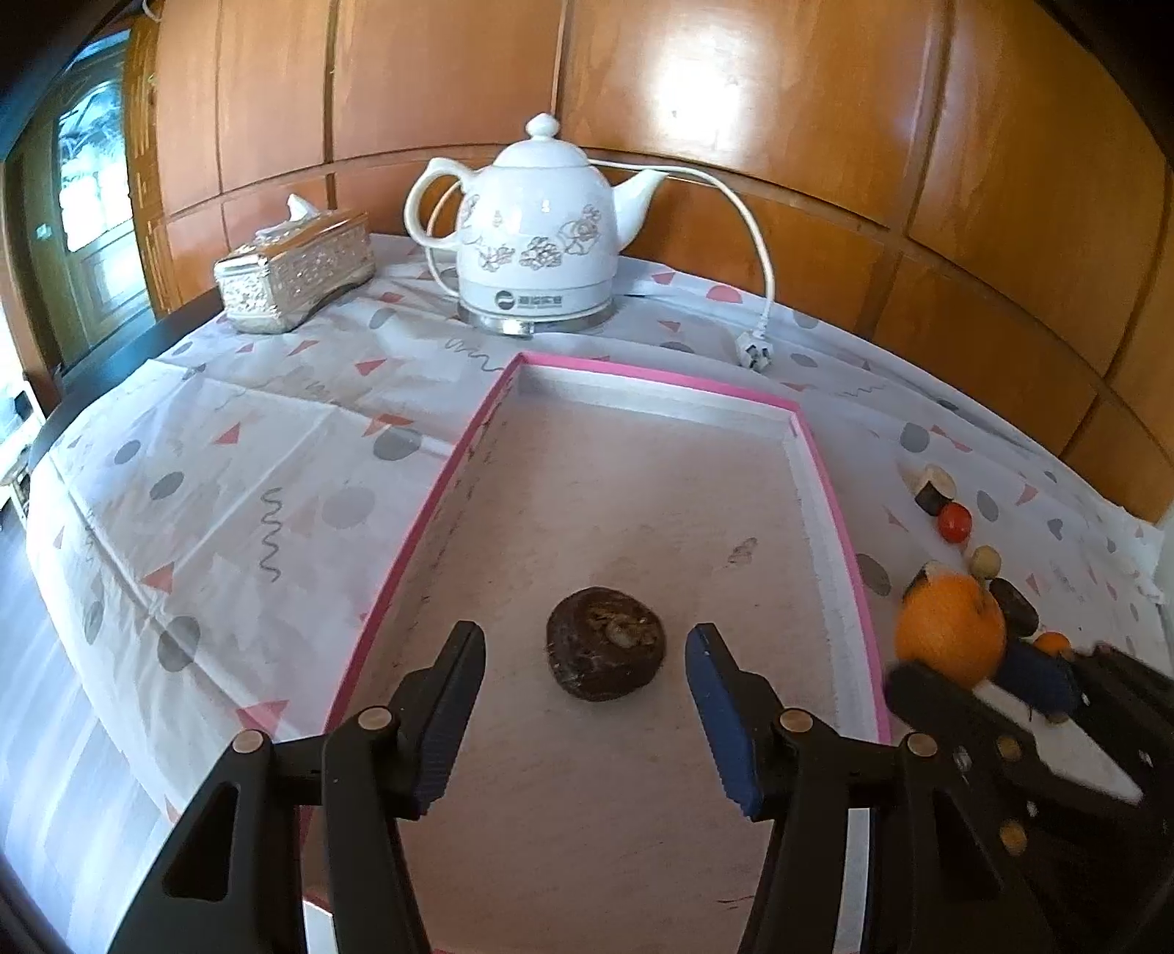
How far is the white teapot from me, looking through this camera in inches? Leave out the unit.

12

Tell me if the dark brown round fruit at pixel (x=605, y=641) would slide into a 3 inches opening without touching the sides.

yes

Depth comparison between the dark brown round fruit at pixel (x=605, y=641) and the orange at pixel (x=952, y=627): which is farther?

dark brown round fruit

